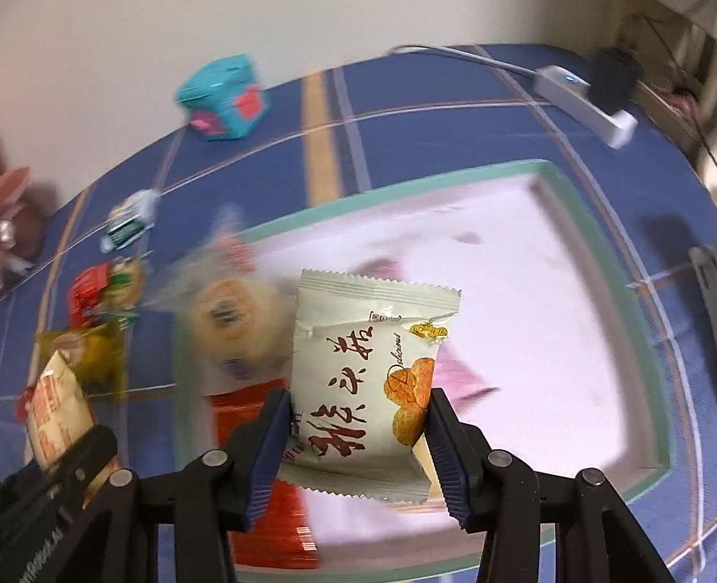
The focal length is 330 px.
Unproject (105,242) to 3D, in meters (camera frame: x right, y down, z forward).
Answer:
(-0.278, -0.058, 0.283)

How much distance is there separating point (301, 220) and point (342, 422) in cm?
16.0

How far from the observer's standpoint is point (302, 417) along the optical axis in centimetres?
10.7

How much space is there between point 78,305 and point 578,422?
16.55 inches

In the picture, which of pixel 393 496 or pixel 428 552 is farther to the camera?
pixel 428 552

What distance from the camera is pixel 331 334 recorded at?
0.115m

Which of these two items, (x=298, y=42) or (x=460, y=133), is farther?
(x=298, y=42)

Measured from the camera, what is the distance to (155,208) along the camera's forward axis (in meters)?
0.310

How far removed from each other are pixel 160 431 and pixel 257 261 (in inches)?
6.10

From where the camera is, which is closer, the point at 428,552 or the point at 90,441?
the point at 90,441

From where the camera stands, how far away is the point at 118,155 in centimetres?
40.0

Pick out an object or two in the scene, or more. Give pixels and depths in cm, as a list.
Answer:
- pale round pastry (229,317): 17.1 cm
- flat red glossy sachet (278,528): 15.3 cm

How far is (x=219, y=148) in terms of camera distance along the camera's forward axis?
337mm

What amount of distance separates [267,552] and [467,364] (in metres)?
0.169

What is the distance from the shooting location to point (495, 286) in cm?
20.2

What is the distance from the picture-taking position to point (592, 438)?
14.7 cm

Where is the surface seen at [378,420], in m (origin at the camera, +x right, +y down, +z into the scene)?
(0.007, 0.043, 0.104)

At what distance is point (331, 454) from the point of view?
10.3 cm
